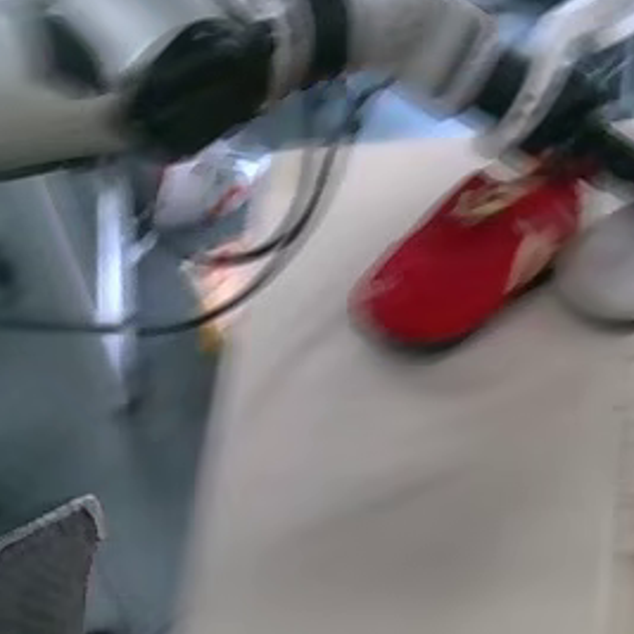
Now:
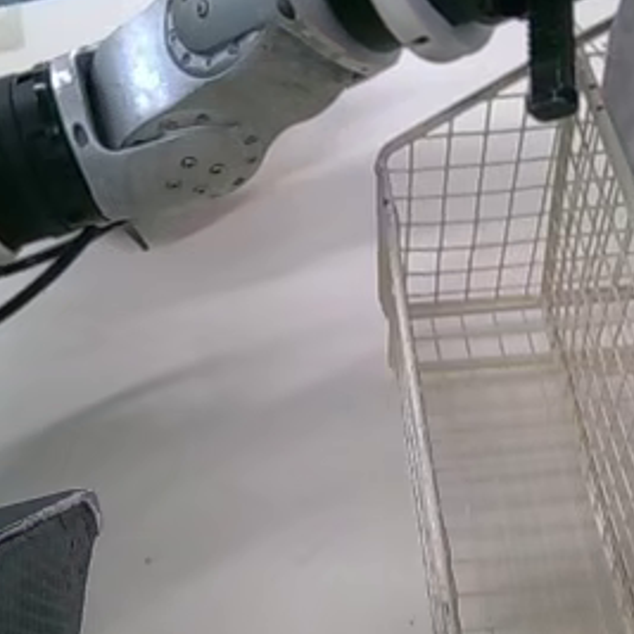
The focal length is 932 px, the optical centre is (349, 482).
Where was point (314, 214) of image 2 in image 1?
[562, 382]
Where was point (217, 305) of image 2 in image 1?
[454, 451]
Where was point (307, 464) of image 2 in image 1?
[504, 620]
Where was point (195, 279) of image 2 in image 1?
[440, 423]
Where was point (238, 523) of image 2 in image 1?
out of view
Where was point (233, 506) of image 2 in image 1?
out of view
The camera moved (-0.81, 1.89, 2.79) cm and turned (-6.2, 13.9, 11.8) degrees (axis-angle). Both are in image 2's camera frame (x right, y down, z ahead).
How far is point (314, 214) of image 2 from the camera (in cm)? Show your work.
In image 1: (562, 382)
Lens distortion: small
Corrected for the turn = (562, 382) rotated by (6.2, -13.9, -11.8) degrees = (300, 264)
Disparity in y = 264 - 214 = 50 px
Pixels from centre = 264 - 482 = -218 px
Depth = (focal length * move down - pixels from centre * move ahead) / disparity = (932 * 1.89 - (-218) * 2.79) / 50 = (1761.48 - (-608.22)) / 50 = 2369.7 / 50 = 47.4 cm
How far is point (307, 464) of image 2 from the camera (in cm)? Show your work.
In image 1: (504, 620)
Lens distortion: small
Corrected for the turn = (504, 620) rotated by (6.2, -13.9, -11.8) degrees = (291, 507)
Disparity in y = 507 - 464 = 43 px
Pixels from centre = 507 - 482 = 25 px
Depth = (focal length * move down - pixels from centre * move ahead) / disparity = (932 * 1.89 - 25 * 2.79) / 43 = (1761.48 - 69.75) / 43 = 1691.73 / 43 = 39.3 cm
